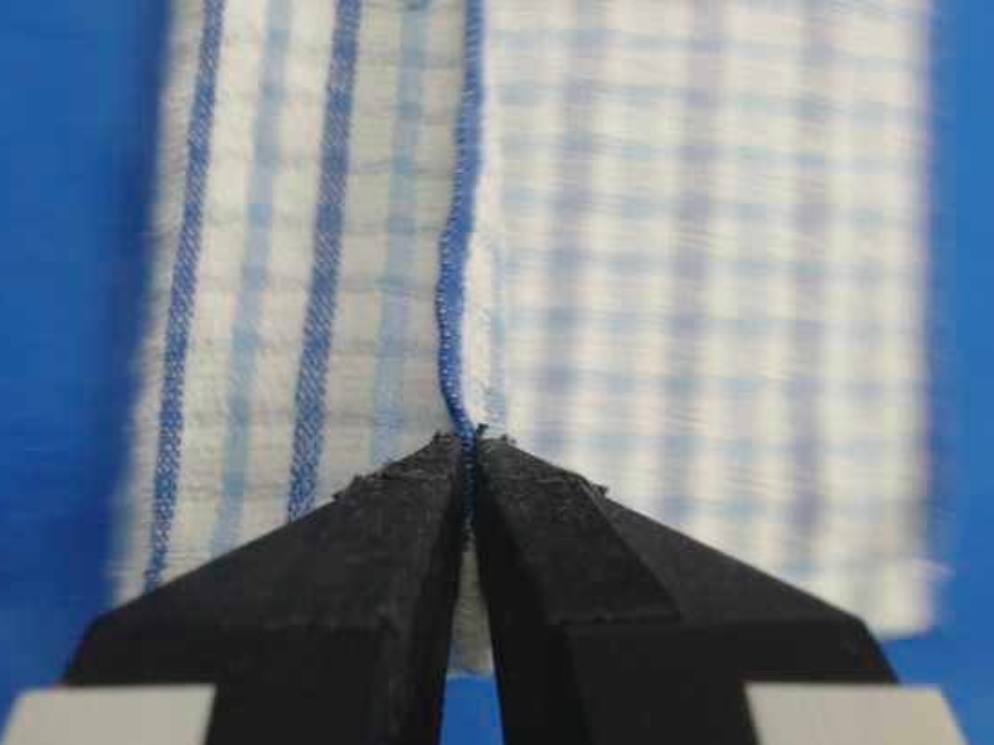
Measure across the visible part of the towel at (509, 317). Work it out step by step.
True size ≈ 16.9 cm
Opposite edges: (148, 317), (929, 317)
Size in pixels = 929 - 148 = 781 px
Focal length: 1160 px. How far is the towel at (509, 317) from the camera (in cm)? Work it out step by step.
Depth = focal length × true size / size in pixels = 1160 × 16.9 / 781 = 25.1 cm
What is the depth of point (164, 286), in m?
0.240
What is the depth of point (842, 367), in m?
0.250
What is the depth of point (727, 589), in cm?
8.5
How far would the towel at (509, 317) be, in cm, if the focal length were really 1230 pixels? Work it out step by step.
Depth = focal length × true size / size in pixels = 1230 × 16.9 / 781 = 26.6 cm
